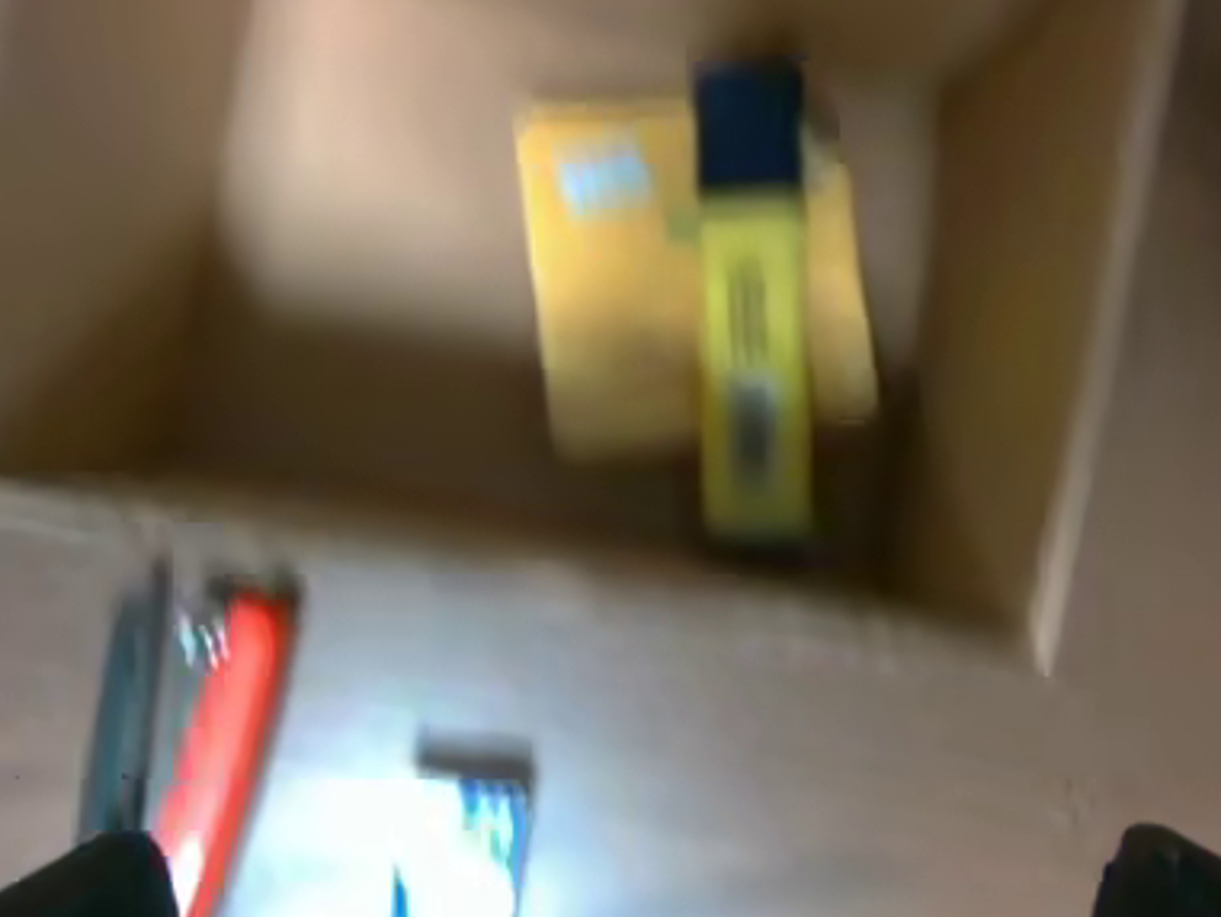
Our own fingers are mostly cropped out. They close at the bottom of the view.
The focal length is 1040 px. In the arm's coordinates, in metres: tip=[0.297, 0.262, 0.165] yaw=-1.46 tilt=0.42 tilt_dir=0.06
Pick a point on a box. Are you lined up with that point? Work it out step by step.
Box: at (225, 309)
Spot straight below the gripper: (614, 657)
Offset right in the picture ≈ -0.098 m
Offset up in the picture ≈ 0.088 m
Picture right, in the arm's axes = (cos(yaw), sin(yaw)) = (cos(-1.46), sin(-1.46)) = (0.111, -0.994)
Picture up, in the arm's axes = (-sin(yaw), cos(yaw)) = (0.994, 0.111)
Move = offset right × picture right + offset up × picture up = -0.098 × (0.111, -0.994) + 0.088 × (0.994, 0.111) = (0.077, 0.107) m
New position = tip + move = (0.297, 0.262) + (0.077, 0.107) = (0.374, 0.369) m
Length of the move = √(0.077² + 0.107²) = 0.132 m
Lined up (within 0.02 m)? 0.132 ≥ 0.02, so no
